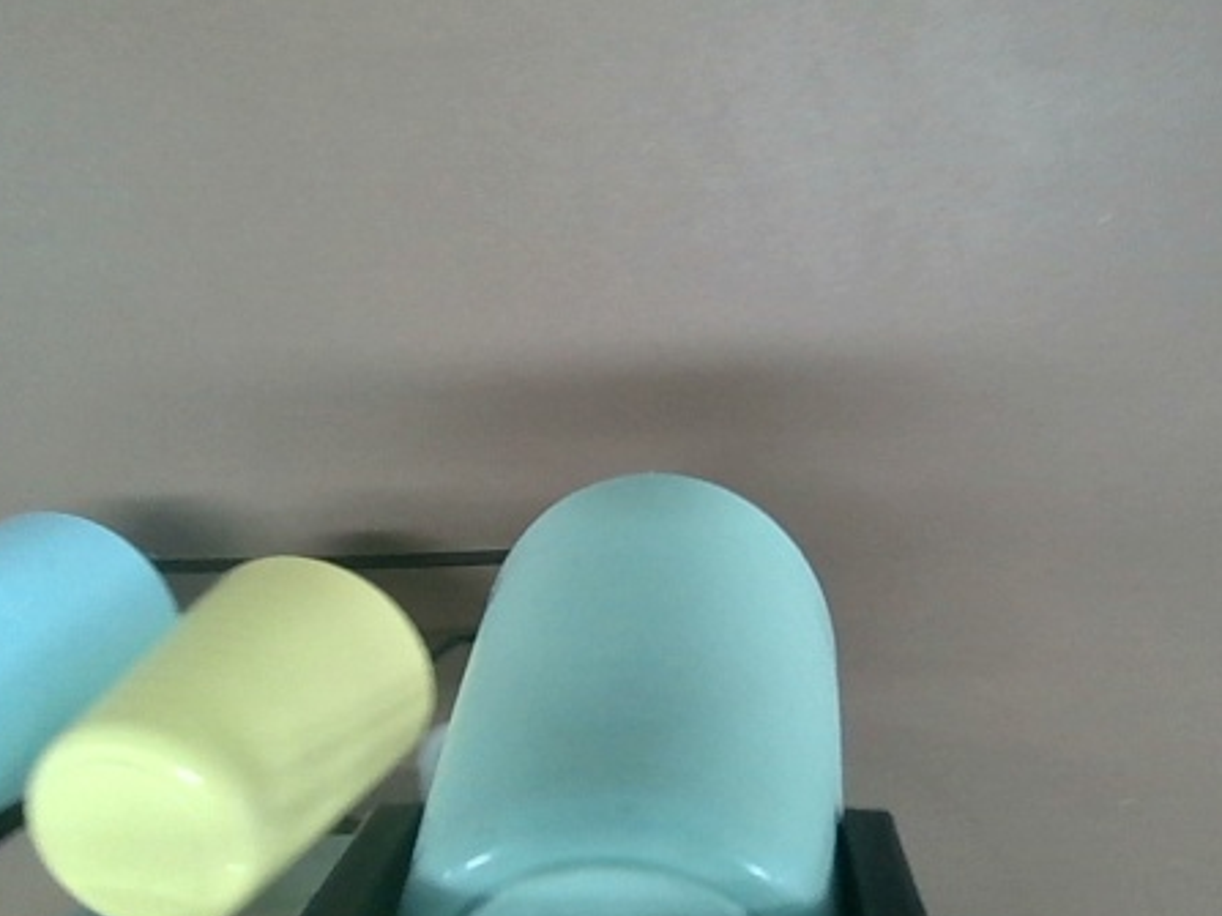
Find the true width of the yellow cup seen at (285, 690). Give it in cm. ~6.1 cm
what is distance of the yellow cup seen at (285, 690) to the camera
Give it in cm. ~26.1 cm
